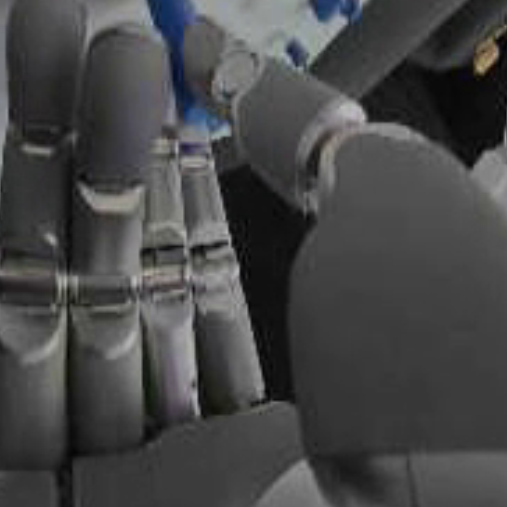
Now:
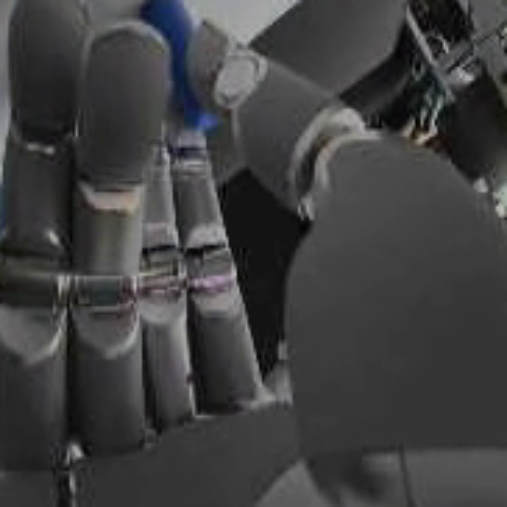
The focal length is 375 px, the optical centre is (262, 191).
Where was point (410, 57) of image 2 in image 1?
out of view
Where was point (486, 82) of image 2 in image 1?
out of view
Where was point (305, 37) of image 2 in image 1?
out of view
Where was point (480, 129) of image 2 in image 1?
out of view
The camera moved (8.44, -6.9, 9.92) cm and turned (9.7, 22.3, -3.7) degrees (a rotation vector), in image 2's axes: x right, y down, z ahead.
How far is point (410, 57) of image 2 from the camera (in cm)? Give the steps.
Match in image 1: out of view, so can't triangulate
Estimated depth ≈ 134.8 cm
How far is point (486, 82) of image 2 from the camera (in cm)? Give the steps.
Match in image 1: out of view, so can't triangulate
Estimated depth ≈ 108.1 cm
